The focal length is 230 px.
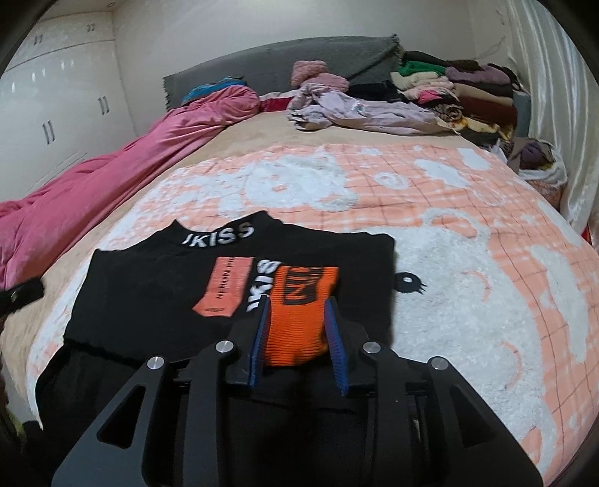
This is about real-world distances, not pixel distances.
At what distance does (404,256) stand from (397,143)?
1.498 feet

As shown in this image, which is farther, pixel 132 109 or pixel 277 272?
pixel 132 109

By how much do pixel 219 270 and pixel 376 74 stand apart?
6.426 feet

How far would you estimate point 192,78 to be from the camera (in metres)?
1.53

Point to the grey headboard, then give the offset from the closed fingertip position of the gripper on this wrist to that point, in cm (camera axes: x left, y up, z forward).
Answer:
(269,63), offset (23.2, 154.3, 131.4)

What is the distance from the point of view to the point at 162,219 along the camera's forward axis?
37.0cm

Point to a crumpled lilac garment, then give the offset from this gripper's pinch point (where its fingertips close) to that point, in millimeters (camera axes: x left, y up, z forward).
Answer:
(352, 108), offset (-210, 572, 632)

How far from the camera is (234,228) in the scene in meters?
0.26

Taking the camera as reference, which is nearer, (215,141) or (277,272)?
(277,272)

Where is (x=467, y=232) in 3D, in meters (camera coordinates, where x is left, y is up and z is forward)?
(-0.211, 0.018, 0.229)

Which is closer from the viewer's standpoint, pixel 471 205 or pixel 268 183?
pixel 471 205

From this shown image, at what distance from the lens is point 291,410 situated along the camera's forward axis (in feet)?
0.40

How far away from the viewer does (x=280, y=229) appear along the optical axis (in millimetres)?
260

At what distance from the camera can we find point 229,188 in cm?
41.5

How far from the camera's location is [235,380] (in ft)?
0.21

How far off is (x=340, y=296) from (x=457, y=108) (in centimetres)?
157.0

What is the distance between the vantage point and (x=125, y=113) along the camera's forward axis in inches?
71.30

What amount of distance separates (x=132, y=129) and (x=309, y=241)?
3.05 m

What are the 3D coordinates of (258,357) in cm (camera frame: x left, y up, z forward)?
(1.4, -4.1, 7.7)
